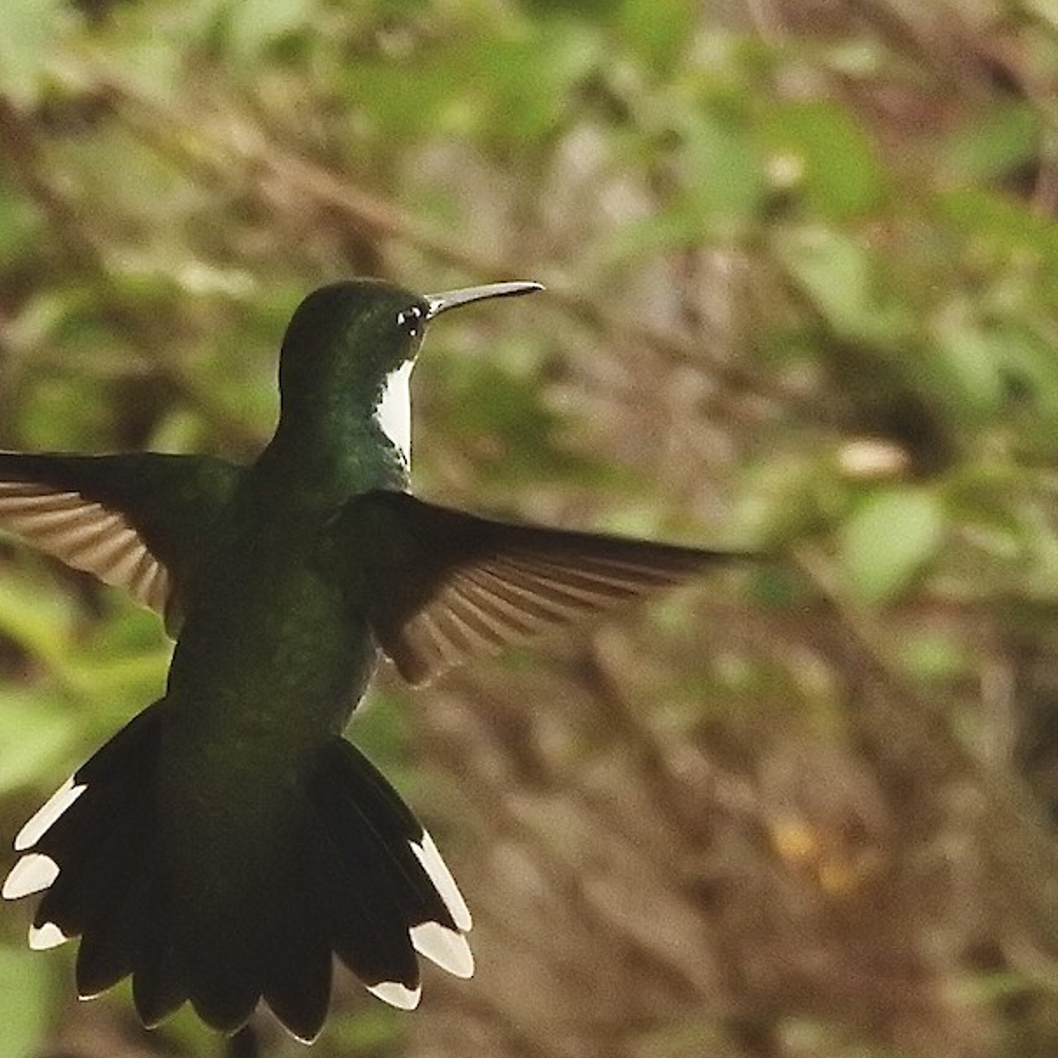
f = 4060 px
Q1. Give me the depth of the hummingbird at <269, 673>. In centimetres, please.
A1. 50.6 cm

